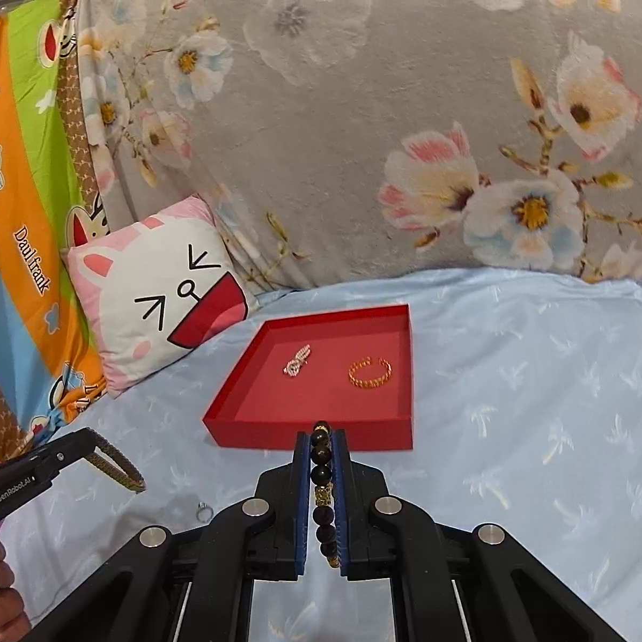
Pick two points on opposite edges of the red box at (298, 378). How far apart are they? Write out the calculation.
Physical span ≈ 25.1 cm
Endpoints: (226, 379), (411, 377)
Span in pixels = √((411 - 226)² + (379 - 377)²) = 185 px
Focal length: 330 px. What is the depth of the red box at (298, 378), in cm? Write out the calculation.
Distance = focal length × physical span / span in pixels = 330 × 25.1 / 185 = 44.8 cm
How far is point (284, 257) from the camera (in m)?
0.684
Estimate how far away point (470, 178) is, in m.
0.430
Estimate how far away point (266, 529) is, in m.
0.071
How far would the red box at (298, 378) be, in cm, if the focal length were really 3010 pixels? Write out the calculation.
Distance = focal length × physical span / span in pixels = 3010 × 25.1 / 185 = 408.4 cm
